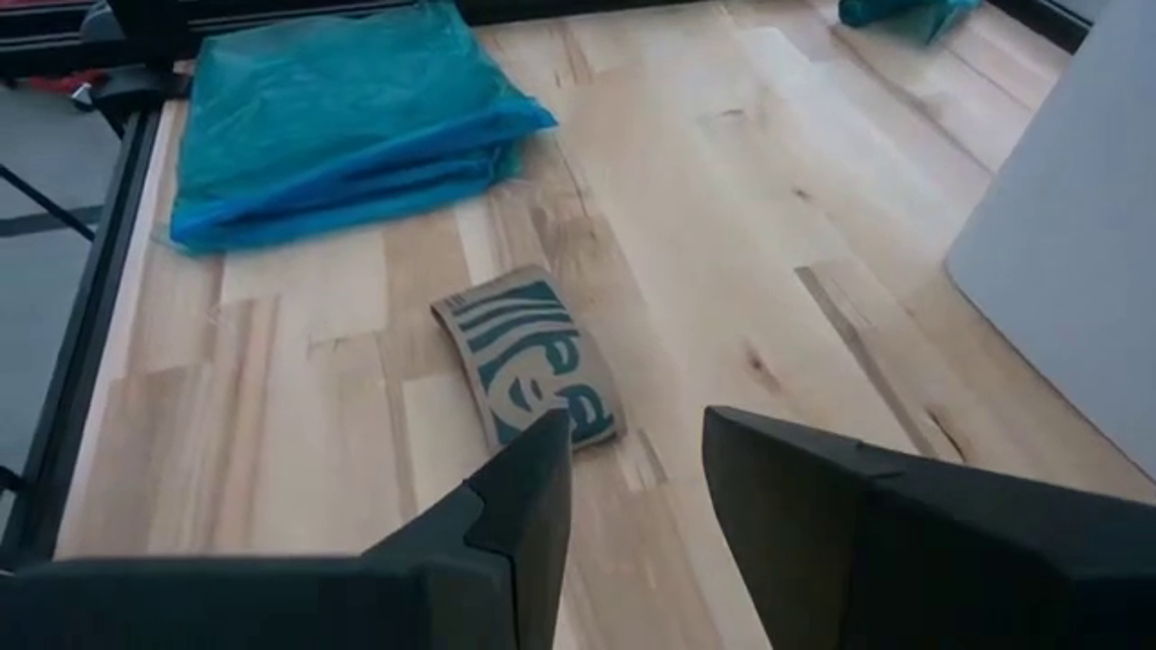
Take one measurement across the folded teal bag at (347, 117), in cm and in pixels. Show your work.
True size ≈ 21.2 cm
Opposite edges: (178, 155), (511, 82)
Size in pixels = √((511 - 178)² + (155 - 82)²) = 341 px
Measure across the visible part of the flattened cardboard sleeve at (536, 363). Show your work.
True size ≈ 5.8 cm
Opposite edges: (473, 391), (591, 341)
Size in pixels = √((591 - 473)² + (391 - 341)²) = 128 px
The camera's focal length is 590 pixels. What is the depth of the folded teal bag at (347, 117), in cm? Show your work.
Distance = focal length · true size / size in pixels = 590 · 21.2 / 341 = 36.7 cm
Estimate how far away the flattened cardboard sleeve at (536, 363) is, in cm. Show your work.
Distance = focal length · true size / size in pixels = 590 · 5.8 / 128 = 26.7 cm
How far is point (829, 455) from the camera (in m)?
0.071
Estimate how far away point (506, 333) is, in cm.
27.2
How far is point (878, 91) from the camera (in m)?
0.450
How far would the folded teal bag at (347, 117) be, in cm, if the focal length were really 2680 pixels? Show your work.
Distance = focal length · true size / size in pixels = 2680 · 21.2 / 341 = 166.6 cm
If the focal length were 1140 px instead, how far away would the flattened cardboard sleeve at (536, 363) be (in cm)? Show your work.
Distance = focal length · true size / size in pixels = 1140 · 5.8 / 128 = 51.7 cm
